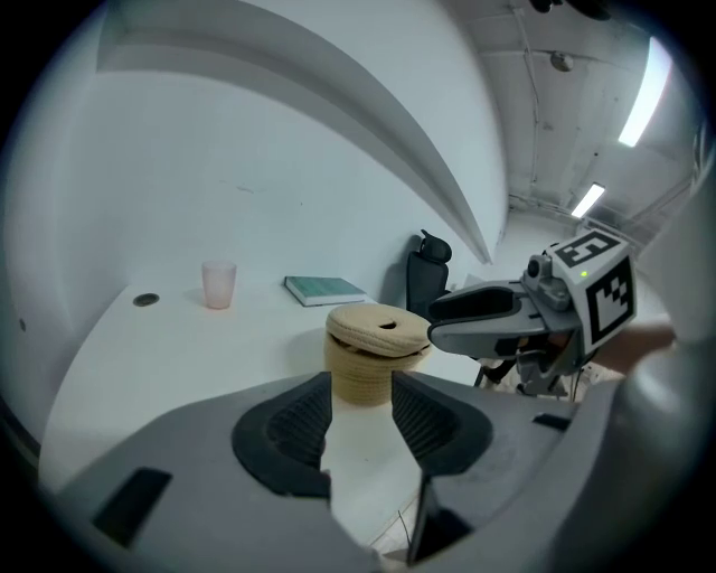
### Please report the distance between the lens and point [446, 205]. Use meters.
1.192 meters

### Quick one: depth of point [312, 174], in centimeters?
48.5 centimeters

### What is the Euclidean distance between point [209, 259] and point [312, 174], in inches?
16.3 inches

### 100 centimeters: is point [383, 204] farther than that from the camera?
No

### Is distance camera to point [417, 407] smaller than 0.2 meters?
Yes

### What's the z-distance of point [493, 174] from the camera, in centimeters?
150.3 centimeters

